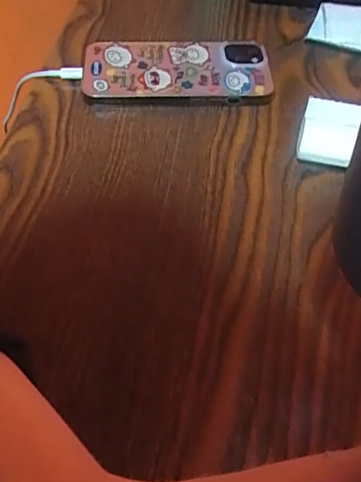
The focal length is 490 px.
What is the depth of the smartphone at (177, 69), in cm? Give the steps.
Edge pixels: (82, 71), (270, 71)
True size across the line of sight ≈ 14.1 cm
Apparent size = 270 - 82 = 188 px
Distance from the camera = focal length * true size / apparent size = 490 * 14.1 / 188 = 36.8 cm
